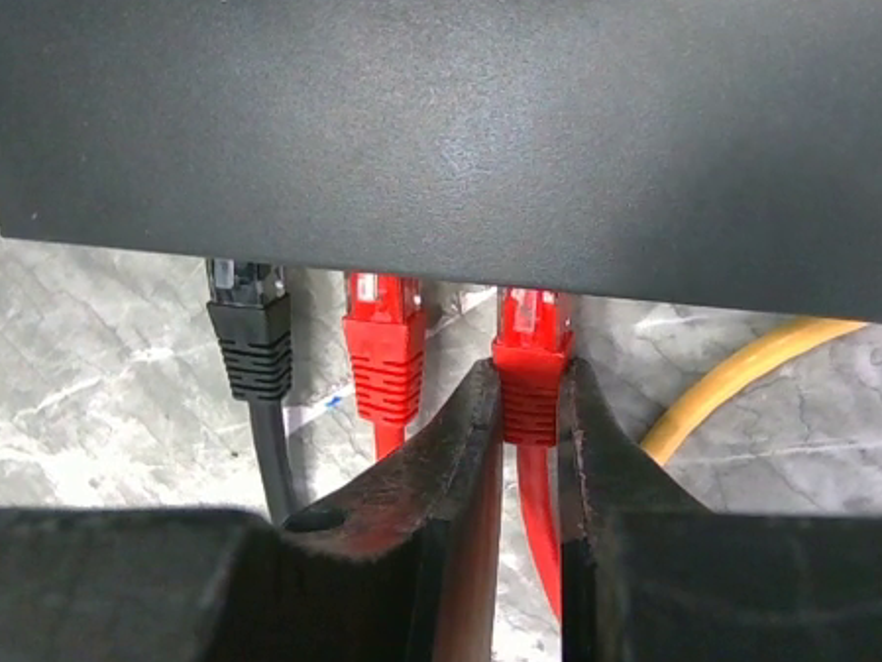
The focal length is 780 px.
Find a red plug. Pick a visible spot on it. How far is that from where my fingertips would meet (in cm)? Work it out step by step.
Where the fingertips would meet: pixel (531, 377), depth ≈ 14.9 cm
Red plug: pixel (384, 323), depth ≈ 13.8 cm
Forward = object depth - fingertip depth = 13.8 - 14.9 = -1.1 cm
Right of the fingertips ≈ -2.6 cm
Down from the fingertips ≈ -1.1 cm
Total distance = √(forward² + right² + down²) = √((-1.1)² + (-2.6)² + (-1.1)²) = 3.0 cm
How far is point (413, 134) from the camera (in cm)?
11.6
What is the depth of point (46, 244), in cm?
17.4
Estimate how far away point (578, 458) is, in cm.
9.2
